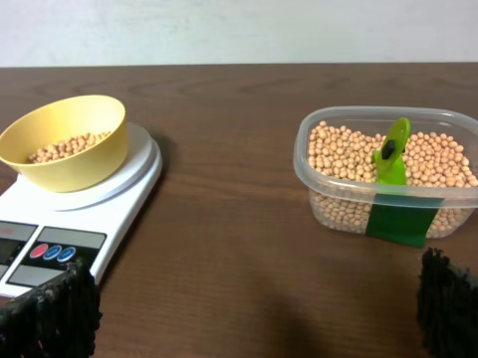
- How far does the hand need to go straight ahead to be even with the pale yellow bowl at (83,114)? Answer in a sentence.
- Ignoring sideways offset, the pale yellow bowl at (83,114) is ahead of the fingertips along the gripper's pointing direction by 10.9 in.
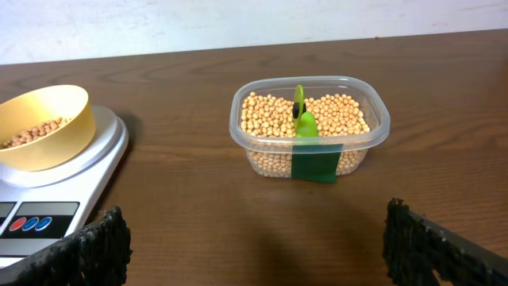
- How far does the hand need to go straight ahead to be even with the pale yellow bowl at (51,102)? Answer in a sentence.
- Ignoring sideways offset, the pale yellow bowl at (51,102) is ahead of the fingertips along the gripper's pointing direction by 9.6 in.
